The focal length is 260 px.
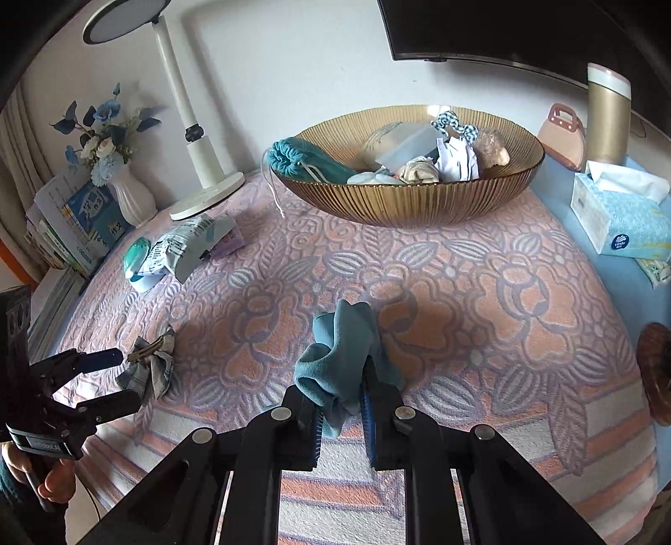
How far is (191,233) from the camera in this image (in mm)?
223

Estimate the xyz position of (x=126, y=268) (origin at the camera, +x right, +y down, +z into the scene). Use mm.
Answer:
(-272, -35, 249)

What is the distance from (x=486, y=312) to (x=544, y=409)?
0.235 feet

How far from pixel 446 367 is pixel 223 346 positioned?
15.4cm

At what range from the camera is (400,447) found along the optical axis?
0.065m

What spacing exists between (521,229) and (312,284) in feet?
0.614

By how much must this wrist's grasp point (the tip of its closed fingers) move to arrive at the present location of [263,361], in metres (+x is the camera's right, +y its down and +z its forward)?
(-0.051, 0.007, 0.034)

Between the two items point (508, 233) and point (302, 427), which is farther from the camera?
point (508, 233)

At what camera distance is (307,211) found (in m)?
0.274

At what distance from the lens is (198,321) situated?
8.05 inches

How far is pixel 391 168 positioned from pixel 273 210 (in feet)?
0.500

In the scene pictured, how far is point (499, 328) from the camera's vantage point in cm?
13.4

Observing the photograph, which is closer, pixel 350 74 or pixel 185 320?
pixel 185 320

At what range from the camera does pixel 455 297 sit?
15.7 centimetres

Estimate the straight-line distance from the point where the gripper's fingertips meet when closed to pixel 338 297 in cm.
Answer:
6.4

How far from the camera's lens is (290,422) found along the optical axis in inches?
2.68

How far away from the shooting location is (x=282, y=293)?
199mm

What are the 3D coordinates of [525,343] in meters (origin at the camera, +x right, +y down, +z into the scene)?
(0.111, 0.028, 0.122)

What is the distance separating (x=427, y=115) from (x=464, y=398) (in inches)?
13.13

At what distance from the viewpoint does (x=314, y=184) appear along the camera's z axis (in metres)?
0.152

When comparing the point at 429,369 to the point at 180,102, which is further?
the point at 180,102

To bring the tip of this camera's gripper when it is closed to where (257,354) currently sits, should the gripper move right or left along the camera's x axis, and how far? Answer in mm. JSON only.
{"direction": "left", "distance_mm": 56}

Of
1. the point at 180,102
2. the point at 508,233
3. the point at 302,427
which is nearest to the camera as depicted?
the point at 302,427

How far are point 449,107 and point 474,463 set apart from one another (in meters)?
0.369

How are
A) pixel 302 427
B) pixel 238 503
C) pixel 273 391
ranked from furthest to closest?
pixel 273 391 > pixel 302 427 > pixel 238 503

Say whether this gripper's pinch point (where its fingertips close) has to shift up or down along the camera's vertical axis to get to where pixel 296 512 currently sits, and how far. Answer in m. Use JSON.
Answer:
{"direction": "down", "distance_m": 0.074}

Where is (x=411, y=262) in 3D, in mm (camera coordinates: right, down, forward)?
(54, -25, 186)
